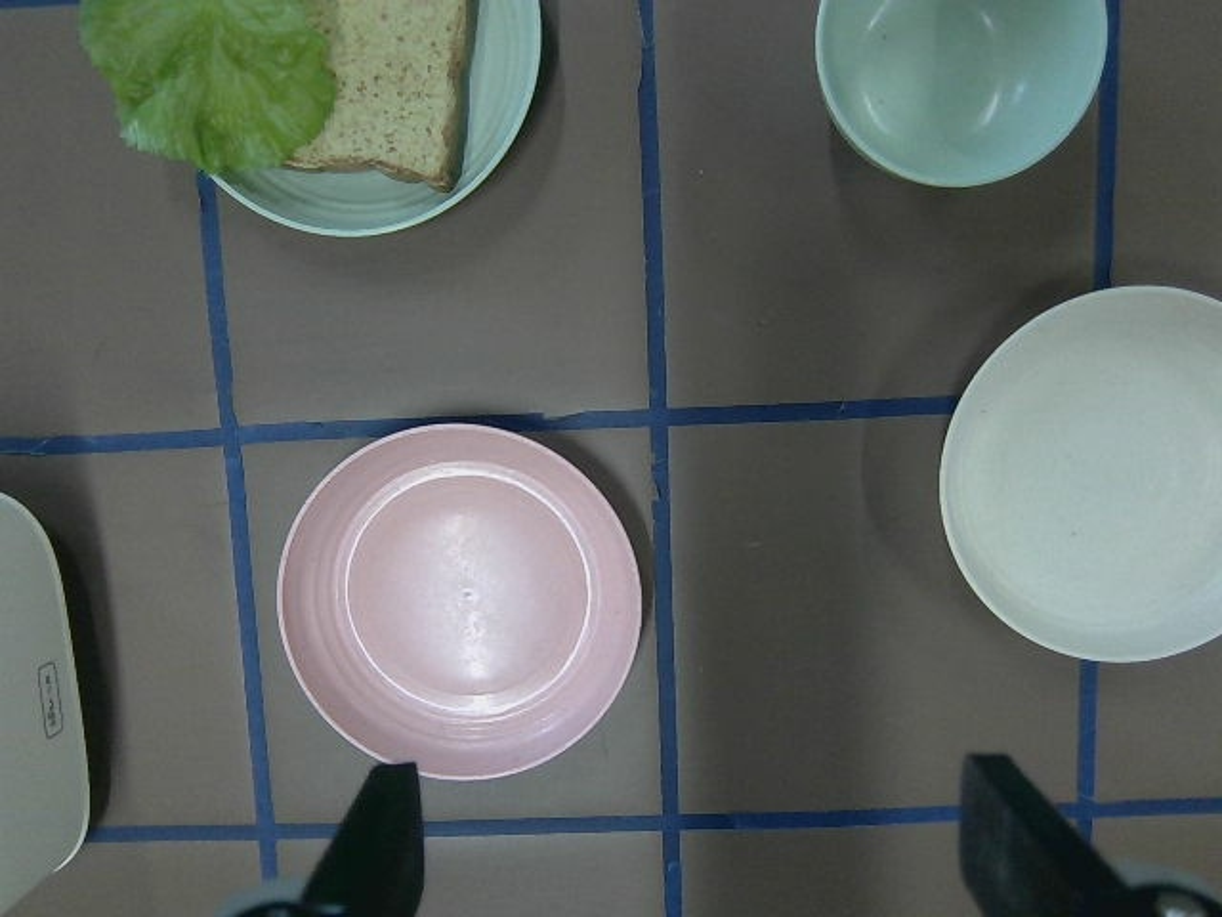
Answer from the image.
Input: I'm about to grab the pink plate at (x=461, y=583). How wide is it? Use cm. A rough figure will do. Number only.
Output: 21
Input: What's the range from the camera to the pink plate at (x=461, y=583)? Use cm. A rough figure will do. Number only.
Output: 51
